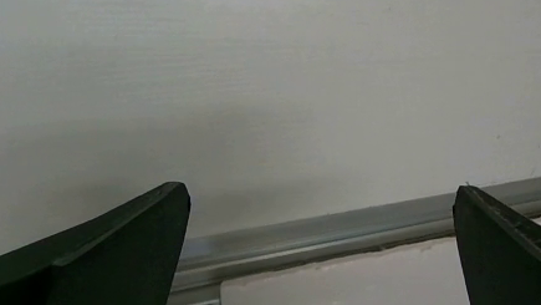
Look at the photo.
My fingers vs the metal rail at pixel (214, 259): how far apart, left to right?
left: 6.5 cm

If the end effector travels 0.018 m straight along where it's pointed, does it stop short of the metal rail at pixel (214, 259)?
yes

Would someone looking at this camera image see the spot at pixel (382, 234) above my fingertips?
no

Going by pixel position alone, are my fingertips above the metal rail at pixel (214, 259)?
yes

